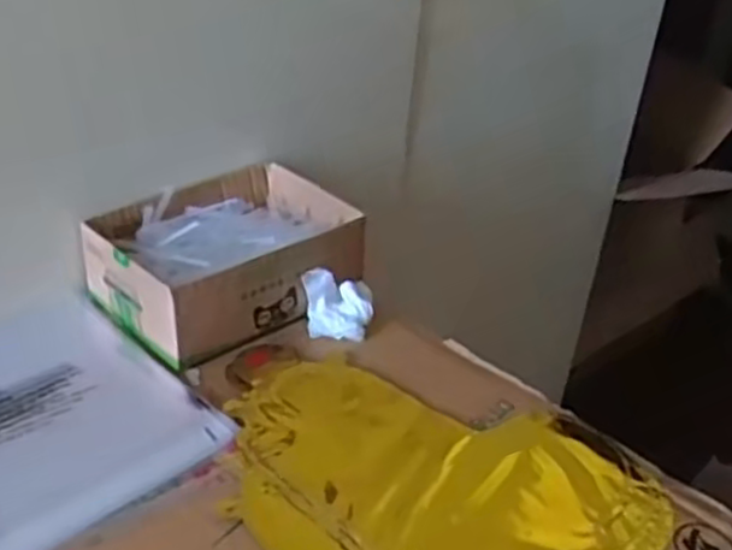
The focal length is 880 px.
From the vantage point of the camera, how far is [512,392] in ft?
2.08

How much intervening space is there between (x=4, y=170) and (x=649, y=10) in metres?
0.94

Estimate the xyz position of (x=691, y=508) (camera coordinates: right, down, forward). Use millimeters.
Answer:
(209, 150, 559)

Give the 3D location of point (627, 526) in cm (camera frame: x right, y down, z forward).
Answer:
(16.5, 15.8, 54.8)

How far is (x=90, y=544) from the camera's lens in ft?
1.63

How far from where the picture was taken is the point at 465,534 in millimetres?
525

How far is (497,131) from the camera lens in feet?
5.21

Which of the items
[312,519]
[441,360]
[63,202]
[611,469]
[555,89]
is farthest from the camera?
[555,89]

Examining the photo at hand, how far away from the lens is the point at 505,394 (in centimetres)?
63.3

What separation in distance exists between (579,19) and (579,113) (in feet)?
0.48

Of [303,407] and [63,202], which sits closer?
[303,407]

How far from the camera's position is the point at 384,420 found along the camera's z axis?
23.29 inches

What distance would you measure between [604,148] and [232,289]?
913mm

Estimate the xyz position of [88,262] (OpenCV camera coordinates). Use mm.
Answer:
(-215, -9, 684)

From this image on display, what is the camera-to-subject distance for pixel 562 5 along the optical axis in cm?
143.3

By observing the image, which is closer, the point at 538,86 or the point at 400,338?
the point at 400,338

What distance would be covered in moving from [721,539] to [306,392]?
282 millimetres

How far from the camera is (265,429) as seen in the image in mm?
585

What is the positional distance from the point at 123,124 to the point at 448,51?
1018 millimetres

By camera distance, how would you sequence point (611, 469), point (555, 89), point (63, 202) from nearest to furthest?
point (611, 469)
point (63, 202)
point (555, 89)

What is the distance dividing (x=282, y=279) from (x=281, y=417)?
0.12 metres

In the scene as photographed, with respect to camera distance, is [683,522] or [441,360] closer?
[683,522]

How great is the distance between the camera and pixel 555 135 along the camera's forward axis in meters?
1.49
